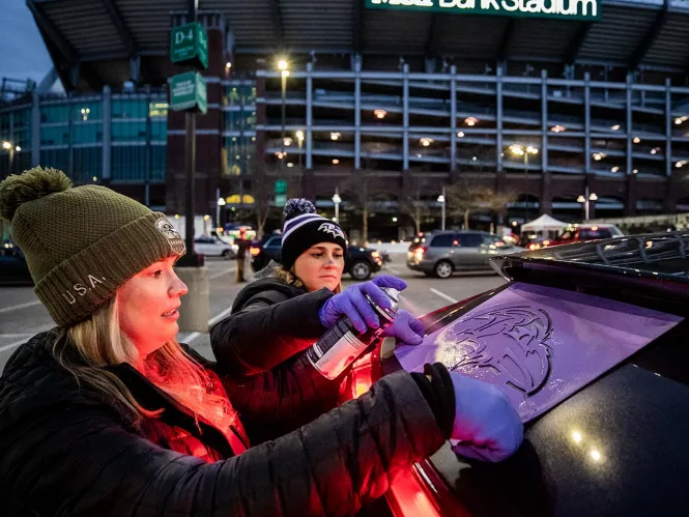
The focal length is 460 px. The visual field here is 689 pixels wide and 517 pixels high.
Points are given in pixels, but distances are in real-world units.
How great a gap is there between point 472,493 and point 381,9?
5323cm

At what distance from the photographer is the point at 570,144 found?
51.1 meters

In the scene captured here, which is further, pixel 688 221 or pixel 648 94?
pixel 648 94

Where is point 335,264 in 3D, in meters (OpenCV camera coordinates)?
(-0.05, 0.04, 2.75)

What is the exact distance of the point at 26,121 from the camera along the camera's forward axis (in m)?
58.3

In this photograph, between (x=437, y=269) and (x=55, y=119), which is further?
(x=55, y=119)

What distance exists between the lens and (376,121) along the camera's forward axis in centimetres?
5155

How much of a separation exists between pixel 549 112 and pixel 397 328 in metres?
58.8

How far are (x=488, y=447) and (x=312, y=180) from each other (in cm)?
4771

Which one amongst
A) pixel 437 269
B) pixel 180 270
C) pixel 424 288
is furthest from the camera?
pixel 437 269

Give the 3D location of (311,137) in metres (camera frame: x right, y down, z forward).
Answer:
(-3.49, -13.12, 49.82)

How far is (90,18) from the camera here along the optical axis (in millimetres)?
52682

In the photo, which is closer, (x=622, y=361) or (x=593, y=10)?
(x=622, y=361)

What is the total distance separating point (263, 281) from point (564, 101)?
57615 mm

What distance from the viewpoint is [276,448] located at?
893 mm

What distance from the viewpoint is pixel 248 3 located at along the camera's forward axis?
4870cm

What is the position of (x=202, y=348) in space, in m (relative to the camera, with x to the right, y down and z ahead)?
(-2.14, 1.37, 7.12)

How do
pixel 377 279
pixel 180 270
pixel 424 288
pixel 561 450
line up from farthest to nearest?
pixel 424 288 > pixel 180 270 > pixel 377 279 > pixel 561 450

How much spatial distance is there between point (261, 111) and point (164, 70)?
18444mm

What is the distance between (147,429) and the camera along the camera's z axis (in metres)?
1.13

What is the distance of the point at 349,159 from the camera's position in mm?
51661

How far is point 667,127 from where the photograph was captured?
2011 inches

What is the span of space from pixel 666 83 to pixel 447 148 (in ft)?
88.3
